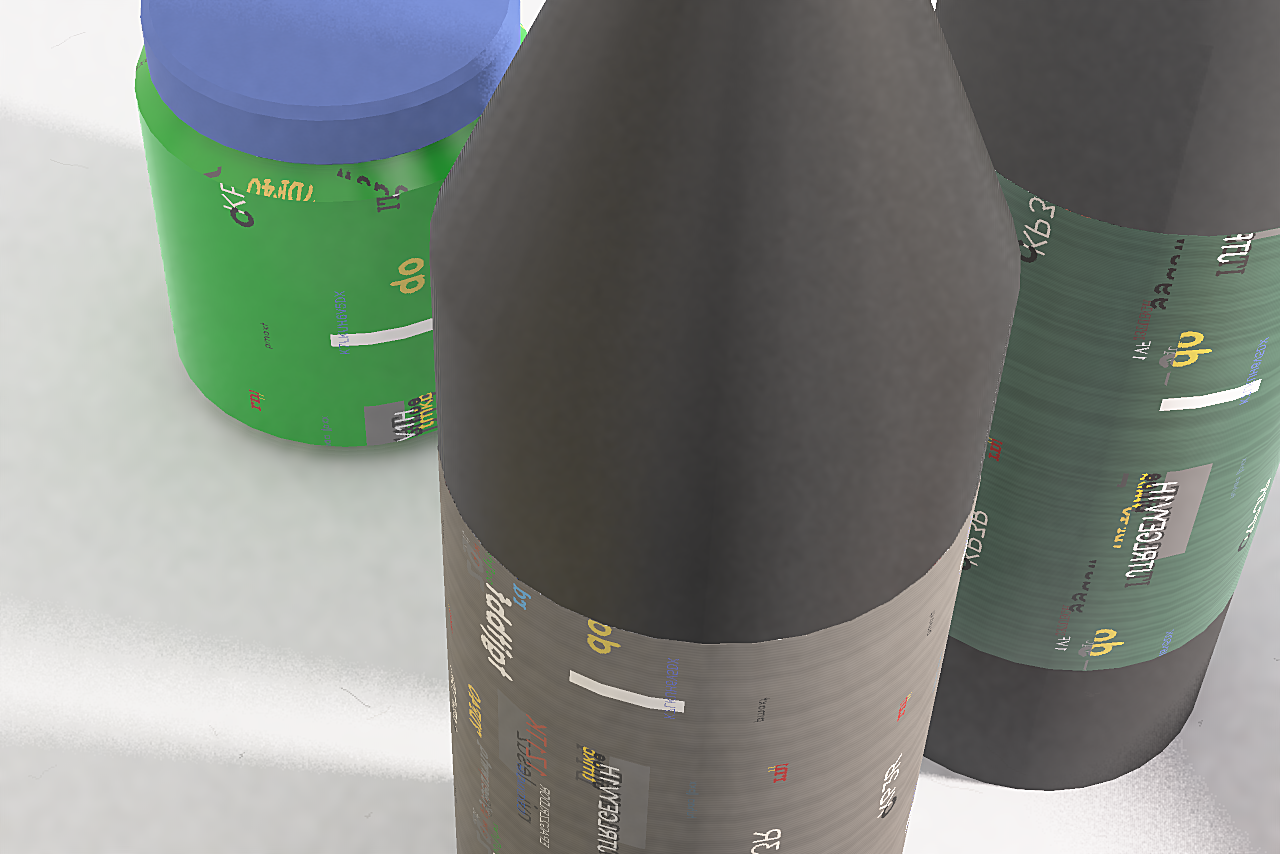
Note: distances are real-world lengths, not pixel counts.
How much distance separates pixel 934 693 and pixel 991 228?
0.092 meters

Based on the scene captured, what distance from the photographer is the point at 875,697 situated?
32.0 centimetres

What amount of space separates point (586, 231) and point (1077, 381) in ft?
0.457

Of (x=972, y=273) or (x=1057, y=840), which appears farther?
(x=1057, y=840)

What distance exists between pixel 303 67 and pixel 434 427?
0.095 meters

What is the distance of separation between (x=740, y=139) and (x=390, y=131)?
8.26 inches

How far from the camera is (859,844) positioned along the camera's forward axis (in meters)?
0.351

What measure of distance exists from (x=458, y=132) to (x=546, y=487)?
19.6cm

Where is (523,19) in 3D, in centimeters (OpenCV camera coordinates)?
(-3.2, -11.1, 63.1)

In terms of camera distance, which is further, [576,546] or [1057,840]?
[1057,840]

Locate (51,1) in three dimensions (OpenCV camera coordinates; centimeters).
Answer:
(-16.0, -11.6, 63.0)

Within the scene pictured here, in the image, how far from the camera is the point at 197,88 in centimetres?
45.6

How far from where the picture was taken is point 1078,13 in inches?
13.16

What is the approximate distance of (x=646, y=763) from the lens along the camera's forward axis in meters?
0.320

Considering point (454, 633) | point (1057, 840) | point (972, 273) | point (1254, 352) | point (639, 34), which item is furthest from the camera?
point (1057, 840)

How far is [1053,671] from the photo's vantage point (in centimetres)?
43.6

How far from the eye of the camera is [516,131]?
27.4 cm

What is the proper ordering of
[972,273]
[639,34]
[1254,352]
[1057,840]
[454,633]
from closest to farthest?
1. [639,34]
2. [972,273]
3. [454,633]
4. [1254,352]
5. [1057,840]

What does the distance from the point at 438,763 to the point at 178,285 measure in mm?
121

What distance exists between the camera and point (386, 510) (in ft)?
1.673

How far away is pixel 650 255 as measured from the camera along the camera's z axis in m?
0.264

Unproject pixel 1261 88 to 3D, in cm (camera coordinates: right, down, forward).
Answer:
(9.0, -4.9, 33.5)

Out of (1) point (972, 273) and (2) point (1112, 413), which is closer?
(1) point (972, 273)
